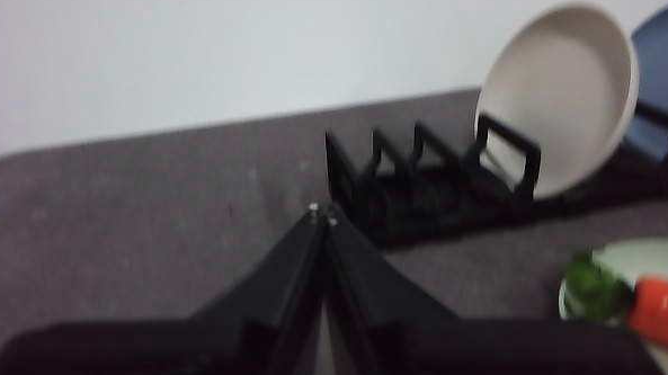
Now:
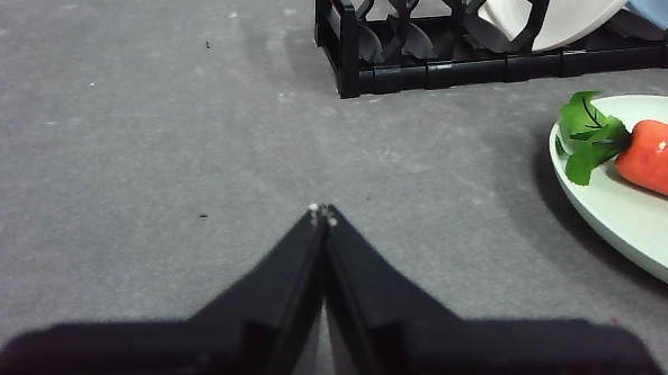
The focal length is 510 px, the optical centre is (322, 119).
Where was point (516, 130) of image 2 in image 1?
[528, 284]
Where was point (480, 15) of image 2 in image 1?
[481, 159]
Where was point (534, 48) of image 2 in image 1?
[535, 196]
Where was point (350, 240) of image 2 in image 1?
on the gripper
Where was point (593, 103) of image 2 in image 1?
[596, 259]
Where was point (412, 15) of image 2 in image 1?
[418, 166]
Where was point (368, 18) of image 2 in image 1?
[377, 173]
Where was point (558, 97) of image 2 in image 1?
[564, 244]
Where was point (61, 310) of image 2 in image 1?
out of view
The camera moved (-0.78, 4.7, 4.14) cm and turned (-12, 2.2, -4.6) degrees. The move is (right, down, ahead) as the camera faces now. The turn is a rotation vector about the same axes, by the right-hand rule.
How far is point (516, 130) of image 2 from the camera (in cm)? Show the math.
Same point in image 1: (528, 284)
Lens distortion: small
Corrected for the turn = (528, 284) rotated by (12, -2.2, 4.6) degrees = (488, 185)
Parallax in y = 185 - 130 = 55 px
Pixels from centre = 185 - 119 = 66 px
Depth = (focal length * move down - pixels from centre * move ahead) / parallax = (510 * 4.7 - 66 * 4.14) / 55 = (2397 - 273.24) / 55 = 2123.76 / 55 = 38.6 cm
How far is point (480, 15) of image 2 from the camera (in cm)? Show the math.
Same point in image 1: (481, 159)
Lens distortion: small
Corrected for the turn = (481, 159) rotated by (12, -2.2, 4.6) degrees = (461, 64)
Parallax in y = 64 - 15 = 49 px
Pixels from centre = 64 - 119 = -55 px
Depth = (focal length * move down - pixels from centre * move ahead) / parallax = (510 * 4.7 - (-55) * 4.14) / 49 = (2397 - (-227.7)) / 49 = 2624.7 / 49 = 53.6 cm
